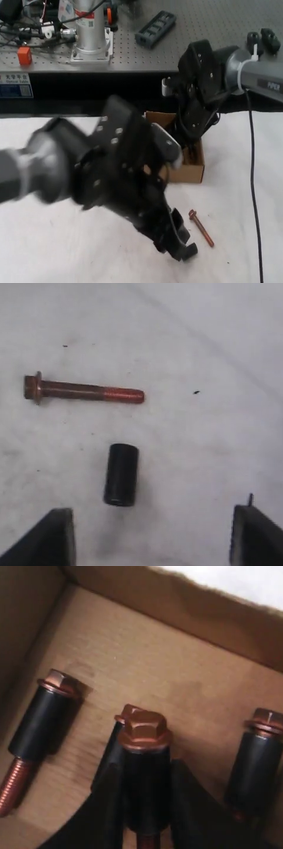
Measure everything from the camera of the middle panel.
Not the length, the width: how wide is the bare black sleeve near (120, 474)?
around 0.018 m
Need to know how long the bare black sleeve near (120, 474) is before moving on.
around 0.036 m
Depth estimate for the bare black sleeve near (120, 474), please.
around 0.216 m
